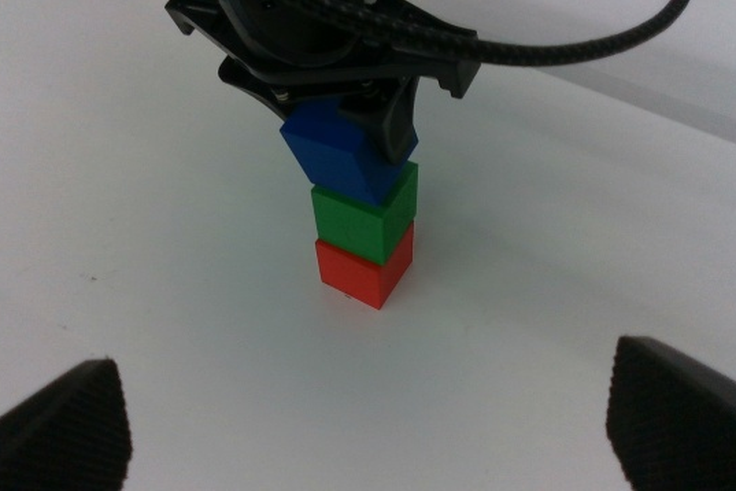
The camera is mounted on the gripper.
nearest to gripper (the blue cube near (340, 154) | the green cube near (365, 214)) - the blue cube
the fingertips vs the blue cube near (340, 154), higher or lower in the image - lower
